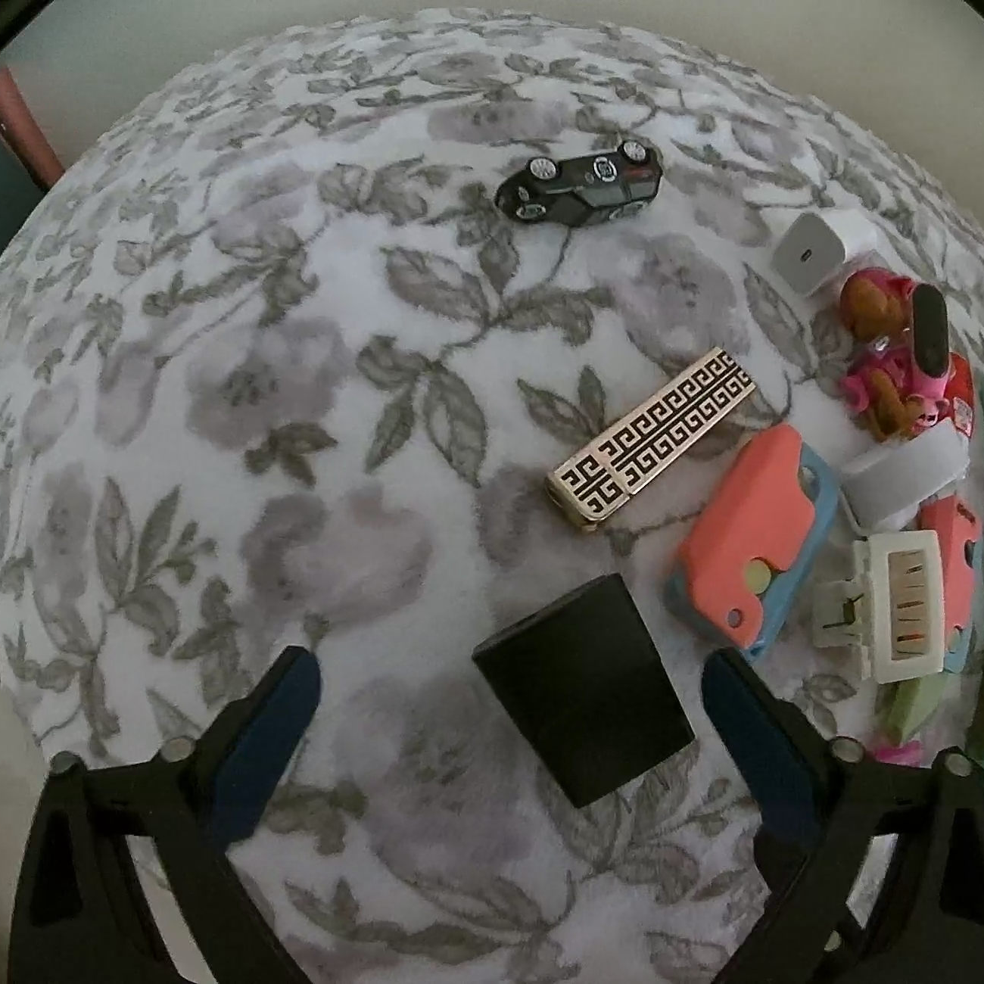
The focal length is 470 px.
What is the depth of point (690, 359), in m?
0.155
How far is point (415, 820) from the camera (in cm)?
12.3
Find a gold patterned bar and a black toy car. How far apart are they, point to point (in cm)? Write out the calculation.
Gold patterned bar: pixel (646, 439), depth ≈ 13.3 cm
Black toy car: pixel (604, 186), depth ≈ 14.6 cm
Difference across the image ≈ 10.8 cm
Depth difference = 14.6 − 13.3 = 1.3 cm
Straight-line distance = √(difference across the image² + depth difference²) = √(10.8² + 1.3²) = 10.9 cm
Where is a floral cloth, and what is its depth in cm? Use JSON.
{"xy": [263, 387], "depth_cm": 15.3}
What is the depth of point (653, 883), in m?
0.117
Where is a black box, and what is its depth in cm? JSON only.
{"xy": [578, 678], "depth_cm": 10.7}
